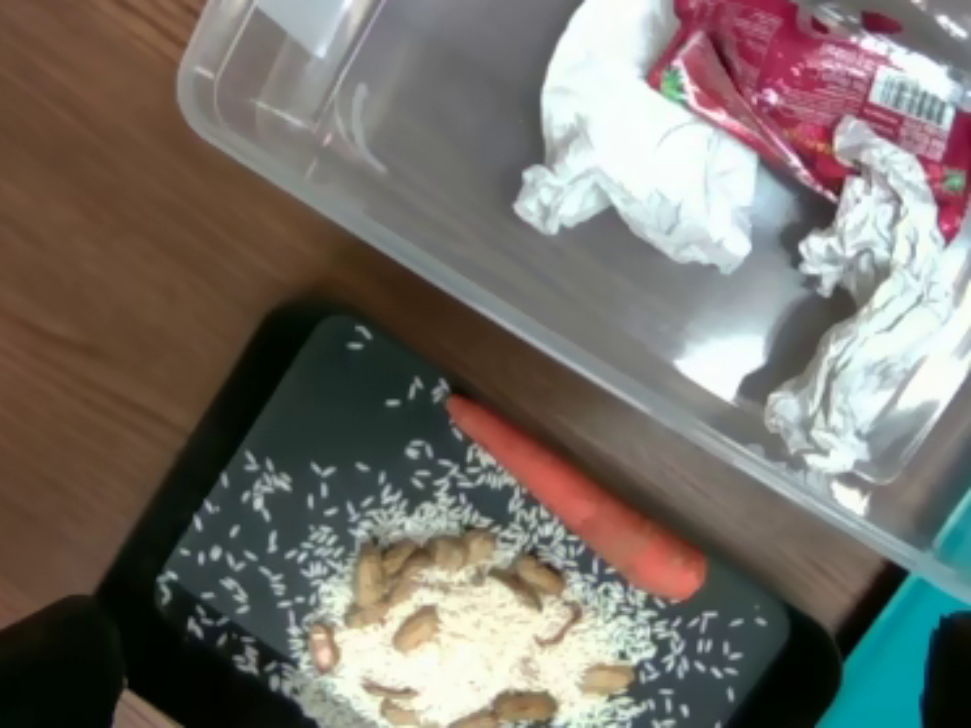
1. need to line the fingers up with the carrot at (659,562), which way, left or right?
Right.
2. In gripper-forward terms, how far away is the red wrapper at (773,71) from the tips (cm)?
The red wrapper at (773,71) is 25.1 centimeters ahead.
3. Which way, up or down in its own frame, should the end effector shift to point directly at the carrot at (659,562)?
In the gripper's own frame, pointing straight at the carrot at (659,562) requires the gripper to move down.
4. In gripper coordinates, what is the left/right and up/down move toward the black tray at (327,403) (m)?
The in-plane displacement from the gripper axis to the black tray at (327,403) amounts to 0.087 meters to the left and 0.115 meters down.
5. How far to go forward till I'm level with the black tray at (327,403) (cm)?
I'd say 25.3 centimeters.
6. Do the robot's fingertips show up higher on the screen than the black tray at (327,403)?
No.
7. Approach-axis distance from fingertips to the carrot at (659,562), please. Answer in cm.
20.0 centimeters in the pointing direction.
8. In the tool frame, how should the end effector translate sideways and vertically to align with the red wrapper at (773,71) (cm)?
Move 9.1 centimeters to the right and 2.6 centimeters up.
